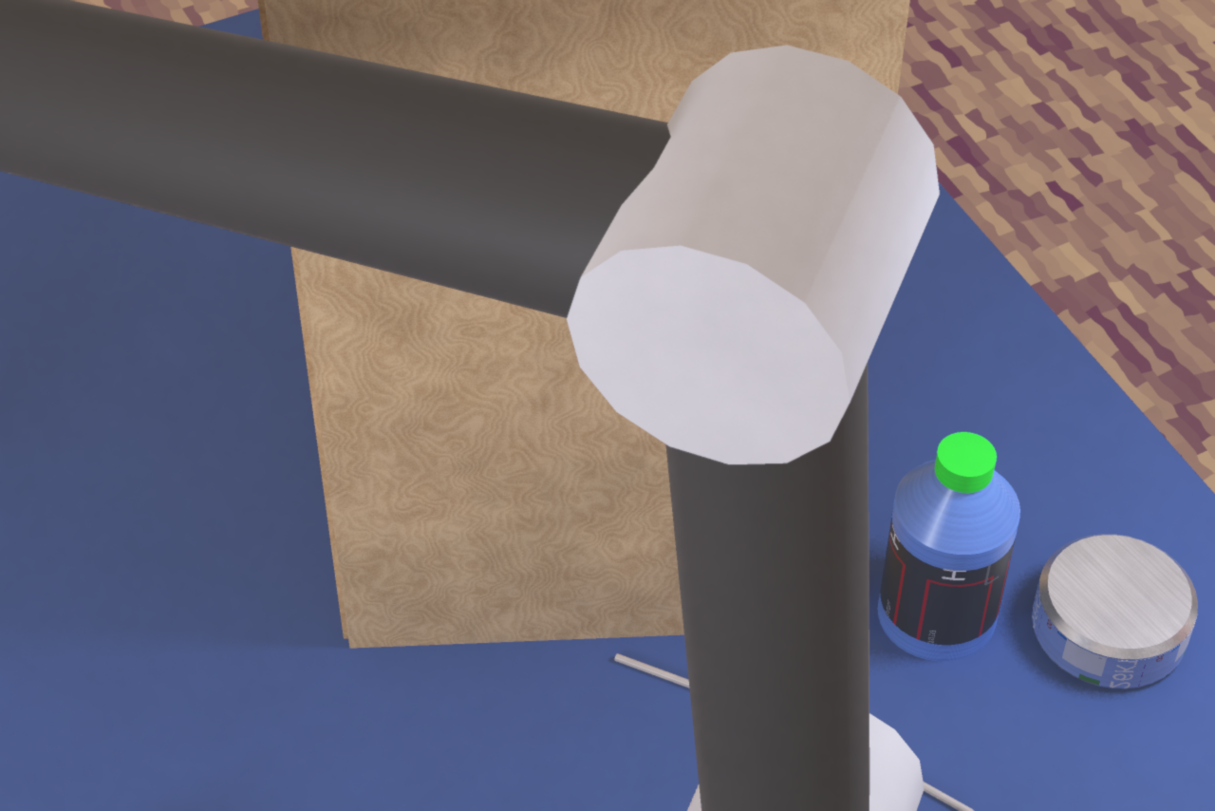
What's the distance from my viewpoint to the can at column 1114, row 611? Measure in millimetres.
1217mm

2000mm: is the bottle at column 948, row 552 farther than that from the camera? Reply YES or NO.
NO

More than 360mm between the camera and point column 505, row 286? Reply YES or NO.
YES

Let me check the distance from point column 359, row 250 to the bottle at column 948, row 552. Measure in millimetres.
472mm

